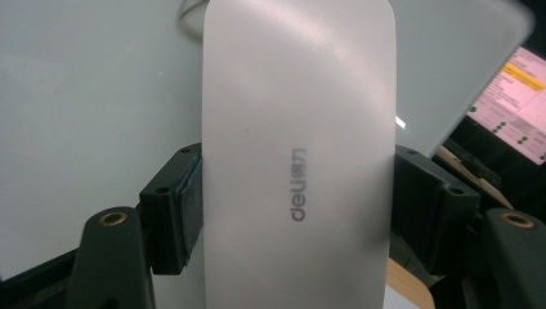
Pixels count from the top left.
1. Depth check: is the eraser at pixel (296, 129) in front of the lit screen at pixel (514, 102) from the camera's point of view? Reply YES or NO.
YES
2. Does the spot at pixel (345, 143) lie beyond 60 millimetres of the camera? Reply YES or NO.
YES
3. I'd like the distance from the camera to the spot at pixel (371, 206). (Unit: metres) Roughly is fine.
0.09 metres
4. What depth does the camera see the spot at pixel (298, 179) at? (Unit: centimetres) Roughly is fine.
9 centimetres
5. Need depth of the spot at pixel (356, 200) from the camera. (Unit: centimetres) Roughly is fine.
9 centimetres
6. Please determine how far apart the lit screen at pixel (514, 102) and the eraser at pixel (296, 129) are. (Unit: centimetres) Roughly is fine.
157 centimetres
